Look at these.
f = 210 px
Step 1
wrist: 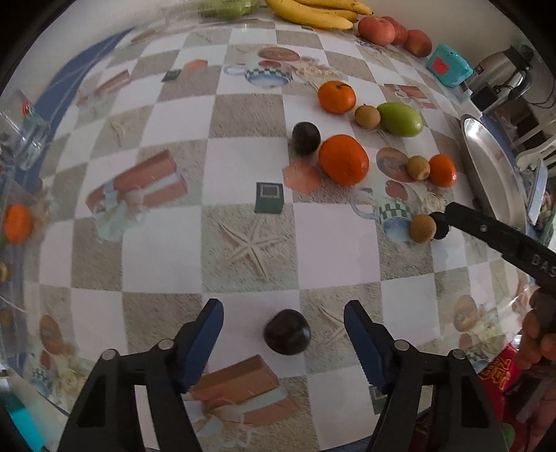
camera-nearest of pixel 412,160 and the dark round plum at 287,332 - the dark round plum at 287,332
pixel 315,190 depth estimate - 159 mm
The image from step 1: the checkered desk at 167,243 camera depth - 137 mm
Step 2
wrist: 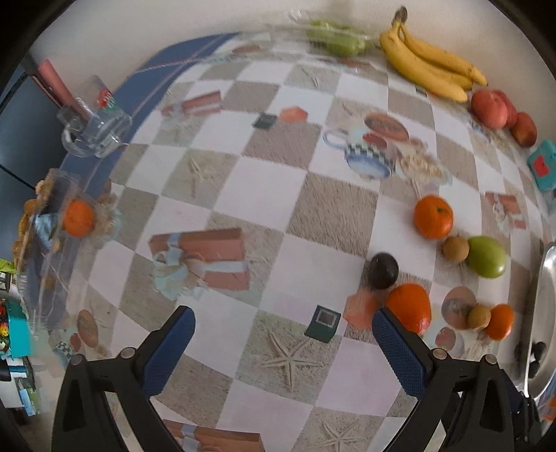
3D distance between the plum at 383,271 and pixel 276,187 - 109 mm
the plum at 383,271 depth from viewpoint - 134 mm
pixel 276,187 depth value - 179 mm
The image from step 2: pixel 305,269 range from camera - 159 mm
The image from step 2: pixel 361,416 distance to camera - 124 mm
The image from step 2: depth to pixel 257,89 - 215 mm
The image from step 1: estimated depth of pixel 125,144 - 144 mm
